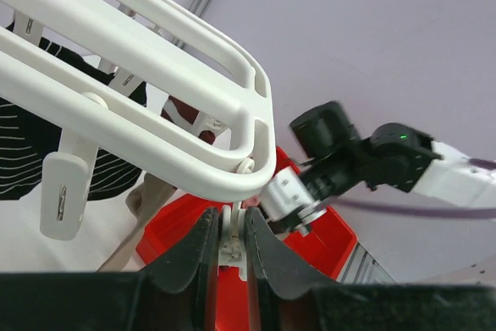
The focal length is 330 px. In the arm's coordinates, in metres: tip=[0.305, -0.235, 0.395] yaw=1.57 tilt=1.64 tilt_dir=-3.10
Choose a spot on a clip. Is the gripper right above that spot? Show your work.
Clip: at (231, 245)
Where the gripper would land: (231, 216)
Gap right in the picture ≈ 0.001 m
Gap up in the picture ≈ -0.015 m
Picture right, in the arm's axes = (cos(yaw), sin(yaw)) = (cos(1.57), sin(1.57)) = (0.001, 1.000)
Picture up, in the arm's axes = (-sin(yaw), cos(yaw)) = (-1.000, 0.001)
Move = gap right × picture right + gap up × picture up = 0.001 × (0.001, 1.000) + (-0.015) × (-1.000, 0.001) = (0.015, 0.001) m
Goal = tip + move = (0.305, -0.235) + (0.015, 0.001) = (0.320, -0.234) m
Distance to move = √(0.015² + 0.001²) = 0.015 m
Lined up (within 0.02 m)? 0.015 < 0.02, so yes
